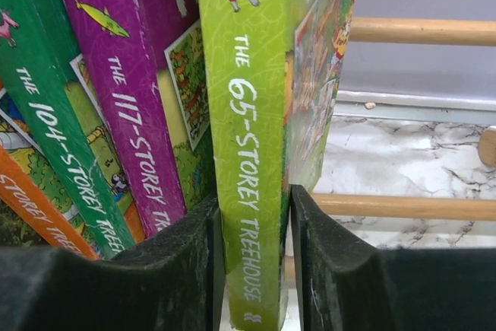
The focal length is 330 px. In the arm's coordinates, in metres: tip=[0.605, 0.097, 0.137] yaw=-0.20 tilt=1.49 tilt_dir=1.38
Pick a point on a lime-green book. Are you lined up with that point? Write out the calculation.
Lime-green book: pixel (250, 156)
Spot straight below the gripper: (259, 191)
Error right in the image ~ 0.002 m
Error up in the image ~ -0.018 m, ignoring height (the point only appears above the landing spot because of the viewpoint)
Image right, in the arm's axes = (cos(yaw), sin(yaw)) = (cos(-0.20), sin(-0.20)) = (0.980, -0.199)
Image up, in the arm's axes = (-sin(yaw), cos(yaw)) = (0.199, 0.980)
Move = error right * image right + error up * image up = 0.002 * (0.980, -0.199) + (-0.018) * (0.199, 0.980) = (-0.002, -0.018) m
New position = tip + move = (0.605, 0.097) + (-0.002, -0.018) = (0.603, 0.079) m
Distance to move = sqrt((-0.002)**2 + (-0.018)**2) = 0.018 m
Lined up (within 0.02 m)? 0.018 < 0.02, so yes
